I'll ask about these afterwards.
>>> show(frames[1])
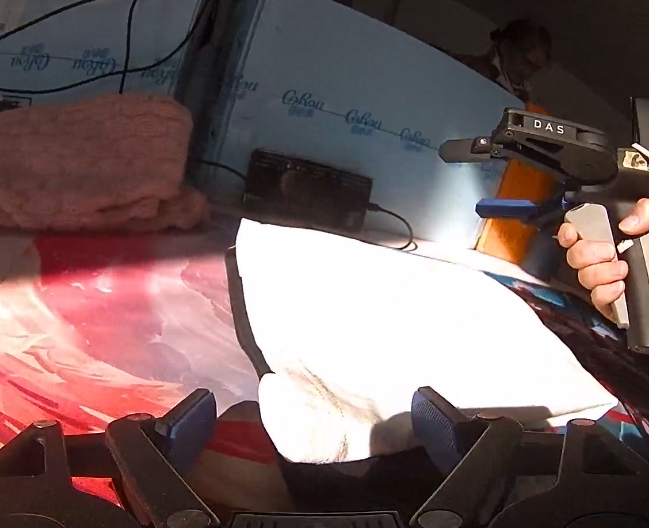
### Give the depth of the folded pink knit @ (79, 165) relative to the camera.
Roughly 287 mm.

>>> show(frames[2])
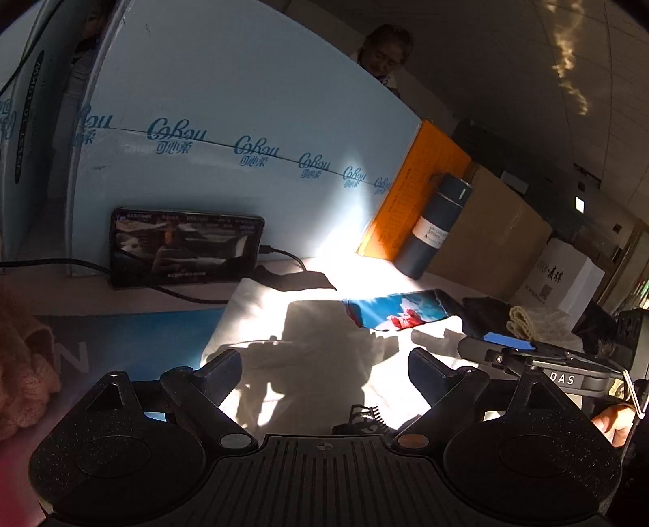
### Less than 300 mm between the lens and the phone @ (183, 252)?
Yep.

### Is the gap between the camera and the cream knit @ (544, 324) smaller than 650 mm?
Yep.

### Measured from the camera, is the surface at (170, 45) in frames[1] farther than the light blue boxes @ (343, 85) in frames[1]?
Nope.

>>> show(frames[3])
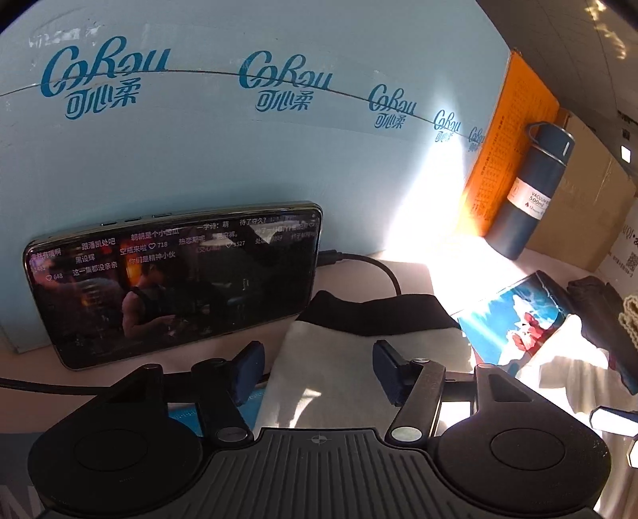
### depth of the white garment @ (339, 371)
Roughly 144 mm.

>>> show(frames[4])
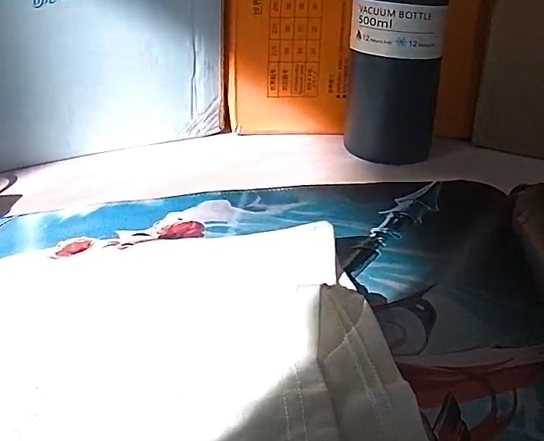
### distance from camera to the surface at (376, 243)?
Roughly 292 mm.

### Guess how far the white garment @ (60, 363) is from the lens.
Roughly 201 mm.

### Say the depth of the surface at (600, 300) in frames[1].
Roughly 240 mm.

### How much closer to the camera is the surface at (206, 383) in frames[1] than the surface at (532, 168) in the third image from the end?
4471 mm.

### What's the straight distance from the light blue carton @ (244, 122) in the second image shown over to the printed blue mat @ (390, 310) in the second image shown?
Roughly 295 mm.

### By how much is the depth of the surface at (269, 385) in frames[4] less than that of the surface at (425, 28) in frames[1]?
3564 mm.

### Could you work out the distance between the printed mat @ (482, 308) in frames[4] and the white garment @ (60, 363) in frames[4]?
Roughly 174 mm.

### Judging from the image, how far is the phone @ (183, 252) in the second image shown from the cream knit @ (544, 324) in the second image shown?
Roughly 589 mm.

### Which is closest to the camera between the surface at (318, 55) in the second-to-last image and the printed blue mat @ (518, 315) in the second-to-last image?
The surface at (318, 55) in the second-to-last image.

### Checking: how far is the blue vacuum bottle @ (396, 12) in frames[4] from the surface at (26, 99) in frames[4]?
Roughly 257 mm.

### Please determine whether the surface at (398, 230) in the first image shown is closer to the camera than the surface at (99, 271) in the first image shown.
Nope.

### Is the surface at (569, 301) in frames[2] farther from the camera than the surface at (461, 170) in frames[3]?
Yep.

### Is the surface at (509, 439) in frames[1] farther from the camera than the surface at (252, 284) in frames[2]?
Nope.

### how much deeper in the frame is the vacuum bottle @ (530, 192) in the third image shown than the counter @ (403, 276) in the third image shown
Roughly 64 mm.

